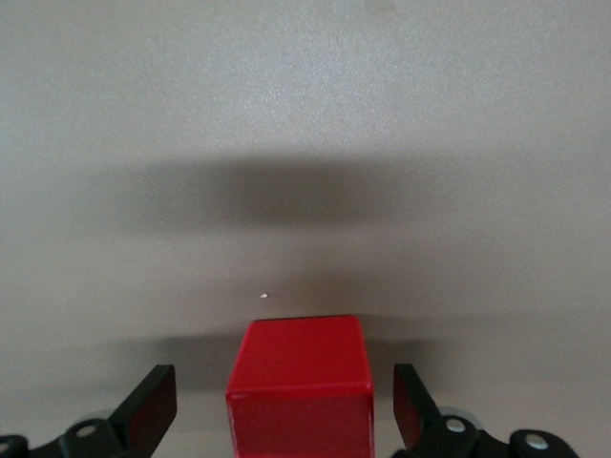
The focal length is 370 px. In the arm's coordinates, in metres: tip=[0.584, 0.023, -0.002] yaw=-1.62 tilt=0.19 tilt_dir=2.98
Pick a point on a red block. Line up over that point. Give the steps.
Red block: at (300, 393)
Going straight down, the gripper lands at: (285, 372)
Gap right in the picture ~ 0.009 m
Gap up in the picture ~ 0.018 m, ignoring height (the point only appears below the landing spot because of the viewpoint)
Picture right, in the arm's axes = (cos(yaw), sin(yaw)) = (cos(-1.62), sin(-1.62)) = (-0.049, -0.999)
Picture up, in the arm's axes = (-sin(yaw), cos(yaw)) = (0.999, -0.049)
Move = gap right * picture right + gap up * picture up = 0.009 * (-0.049, -0.999) + 0.018 * (0.999, -0.049) = (0.018, -0.010) m
Goal = tip + move = (0.584, 0.023) + (0.018, -0.010) = (0.602, 0.013) m
Length of the move = sqrt(0.018**2 + (-0.010)**2) = 0.021 m
Already lined up (within 0.02 m)? 0.021 >= 0.02, so no
